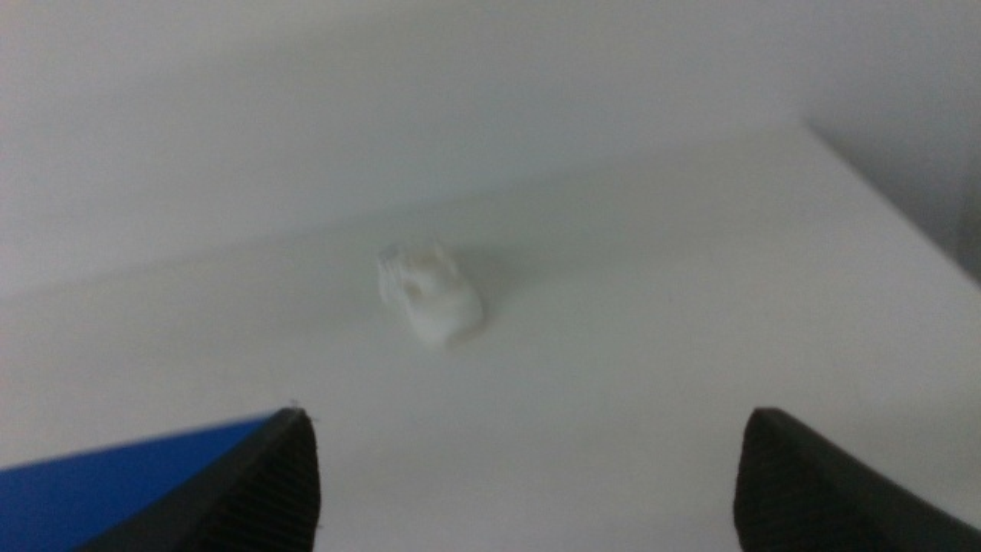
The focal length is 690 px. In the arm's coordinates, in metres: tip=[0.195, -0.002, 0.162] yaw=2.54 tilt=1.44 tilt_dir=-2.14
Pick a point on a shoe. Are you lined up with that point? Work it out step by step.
Shoe: pixel (433, 292)
Going straight down, the gripper lands: below the image
Gap right in the image ≈ -0.077 m
Gap up in the image ≈ 0.310 m
Image right, in the arm's axes = (cos(yaw), sin(yaw)) = (cos(2.54), sin(2.54)) = (-0.824, 0.566)
Image up, in the arm's axes = (-sin(yaw), cos(yaw)) = (-0.566, -0.824)
Move = gap right * image right + gap up * image up = -0.077 * (-0.824, 0.566) + 0.310 * (-0.566, -0.824) = (-0.112, -0.299) m
Goal = tip + move = (0.195, -0.002) + (-0.112, -0.299) = (0.083, -0.301) m
Length of the move = sqrt((-0.112)^2 + (-0.299)^2) = 0.319 m
Lined up (within 0.02 m)? 0.319 >= 0.02, so no
